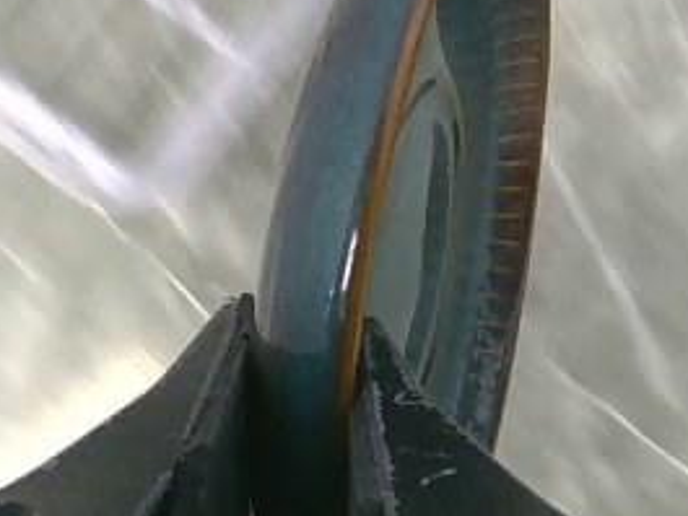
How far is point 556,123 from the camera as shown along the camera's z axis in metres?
0.406

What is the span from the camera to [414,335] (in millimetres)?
214

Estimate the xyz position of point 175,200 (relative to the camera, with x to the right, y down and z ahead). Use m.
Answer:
(-0.066, -0.023, 0.397)

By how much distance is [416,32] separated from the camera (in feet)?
0.412

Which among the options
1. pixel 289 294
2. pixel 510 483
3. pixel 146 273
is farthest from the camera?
pixel 146 273

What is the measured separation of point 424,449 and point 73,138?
0.332 metres

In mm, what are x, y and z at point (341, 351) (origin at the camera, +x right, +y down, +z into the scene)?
(0, 11, 119)

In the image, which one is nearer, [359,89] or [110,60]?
[359,89]

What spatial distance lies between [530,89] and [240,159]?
19.4 centimetres

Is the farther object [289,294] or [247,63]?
[247,63]

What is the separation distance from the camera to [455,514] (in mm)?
79

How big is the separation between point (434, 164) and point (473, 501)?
13.0 cm

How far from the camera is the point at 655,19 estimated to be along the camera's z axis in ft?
1.353

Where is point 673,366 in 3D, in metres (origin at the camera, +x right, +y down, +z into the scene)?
(0.128, 0.042, 0.396)

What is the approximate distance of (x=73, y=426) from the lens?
38.6cm

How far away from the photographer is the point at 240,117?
0.401 metres

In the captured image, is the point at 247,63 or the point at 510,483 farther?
the point at 247,63

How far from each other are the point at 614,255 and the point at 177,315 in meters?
0.172

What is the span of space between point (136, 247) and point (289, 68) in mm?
93

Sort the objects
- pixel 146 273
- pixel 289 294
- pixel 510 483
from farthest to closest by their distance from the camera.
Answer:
pixel 146 273
pixel 289 294
pixel 510 483

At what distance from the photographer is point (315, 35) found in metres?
0.407

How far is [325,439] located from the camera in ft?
0.393

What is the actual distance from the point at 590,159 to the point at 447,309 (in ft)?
0.665
